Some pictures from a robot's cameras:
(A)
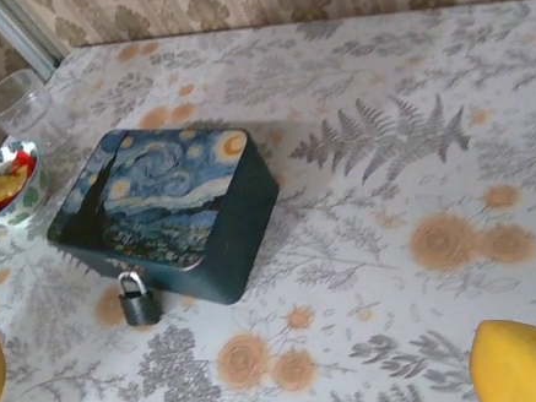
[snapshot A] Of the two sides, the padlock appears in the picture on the left.
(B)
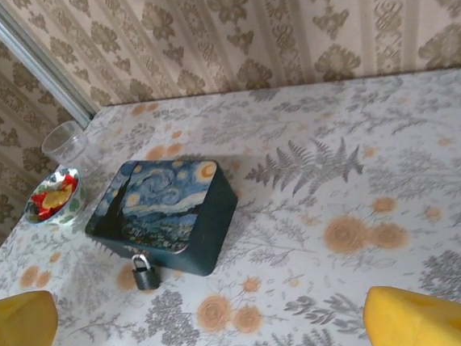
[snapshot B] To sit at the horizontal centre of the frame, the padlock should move right.
